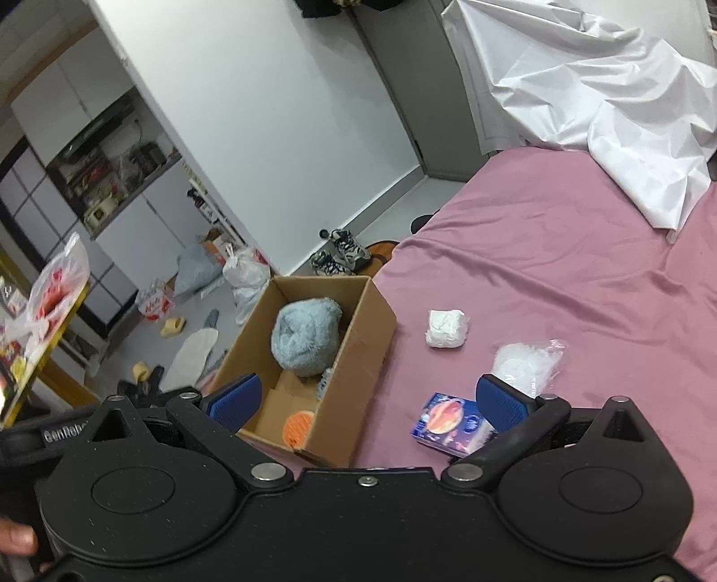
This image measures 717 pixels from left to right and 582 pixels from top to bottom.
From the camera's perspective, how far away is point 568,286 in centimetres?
32.0

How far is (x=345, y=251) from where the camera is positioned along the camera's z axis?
4.189ft

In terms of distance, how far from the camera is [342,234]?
1.317 meters

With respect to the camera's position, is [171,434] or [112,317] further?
[112,317]

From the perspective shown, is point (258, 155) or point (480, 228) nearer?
point (480, 228)

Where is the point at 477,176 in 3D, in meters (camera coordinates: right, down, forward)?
(0.201, -0.218, 0.563)

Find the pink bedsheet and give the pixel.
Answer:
(560, 251)

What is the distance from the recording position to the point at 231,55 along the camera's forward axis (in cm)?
91.9

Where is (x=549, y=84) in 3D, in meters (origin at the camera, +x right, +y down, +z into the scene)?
(0.361, -0.421, 0.494)

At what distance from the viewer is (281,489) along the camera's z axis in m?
0.052

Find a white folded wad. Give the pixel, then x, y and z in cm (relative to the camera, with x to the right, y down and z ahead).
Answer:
(447, 329), at (8.3, 3.5, 34.1)

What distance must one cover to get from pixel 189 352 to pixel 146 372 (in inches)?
13.90

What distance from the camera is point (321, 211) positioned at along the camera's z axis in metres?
1.387

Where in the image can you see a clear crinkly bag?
[529, 361]

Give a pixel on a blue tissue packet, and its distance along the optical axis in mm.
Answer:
(451, 423), 268 mm

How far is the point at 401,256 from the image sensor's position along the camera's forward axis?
49.7 cm

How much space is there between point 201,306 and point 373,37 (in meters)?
1.631

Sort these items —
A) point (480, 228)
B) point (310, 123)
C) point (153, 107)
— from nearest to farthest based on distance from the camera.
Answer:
point (480, 228), point (153, 107), point (310, 123)

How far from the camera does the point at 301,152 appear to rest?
124.0 cm

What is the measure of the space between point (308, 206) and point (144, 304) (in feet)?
4.503

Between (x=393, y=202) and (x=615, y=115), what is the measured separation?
47.15 inches
